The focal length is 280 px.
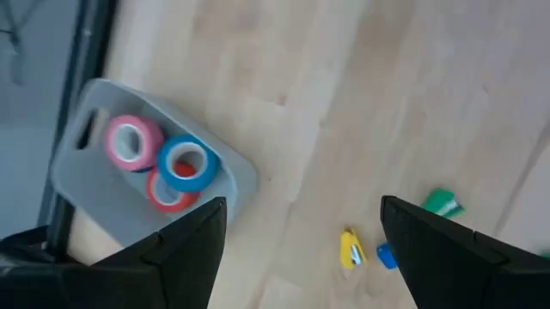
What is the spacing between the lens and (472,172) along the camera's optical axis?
261 mm

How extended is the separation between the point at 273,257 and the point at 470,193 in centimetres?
21.6

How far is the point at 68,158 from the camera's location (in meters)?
0.31

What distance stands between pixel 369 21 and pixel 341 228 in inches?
8.47

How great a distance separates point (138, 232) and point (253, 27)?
10.18 inches

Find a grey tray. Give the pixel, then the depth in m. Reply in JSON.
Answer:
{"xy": [232, 175], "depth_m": 0.242}

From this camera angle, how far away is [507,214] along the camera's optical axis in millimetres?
256

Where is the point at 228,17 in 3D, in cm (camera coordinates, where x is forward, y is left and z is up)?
(31.6, 5.6, 16.0)

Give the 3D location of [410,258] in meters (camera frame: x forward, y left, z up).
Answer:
(0.087, -0.042, -0.032)

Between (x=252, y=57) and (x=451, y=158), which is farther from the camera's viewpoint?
(x=252, y=57)

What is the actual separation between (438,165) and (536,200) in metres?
0.09

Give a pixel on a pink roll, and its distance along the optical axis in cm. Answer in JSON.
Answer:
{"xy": [131, 141], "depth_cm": 30.7}

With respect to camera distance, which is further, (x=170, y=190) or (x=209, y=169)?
(x=170, y=190)

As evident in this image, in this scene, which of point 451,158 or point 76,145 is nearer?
point 451,158

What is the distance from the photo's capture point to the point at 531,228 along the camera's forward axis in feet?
0.83

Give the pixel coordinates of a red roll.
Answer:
(168, 193)

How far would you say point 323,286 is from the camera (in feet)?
1.03

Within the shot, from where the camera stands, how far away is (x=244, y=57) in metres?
0.32

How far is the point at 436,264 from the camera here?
2.96 inches

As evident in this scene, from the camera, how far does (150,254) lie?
0.06m

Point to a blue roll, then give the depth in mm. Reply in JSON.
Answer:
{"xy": [186, 163], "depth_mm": 332}
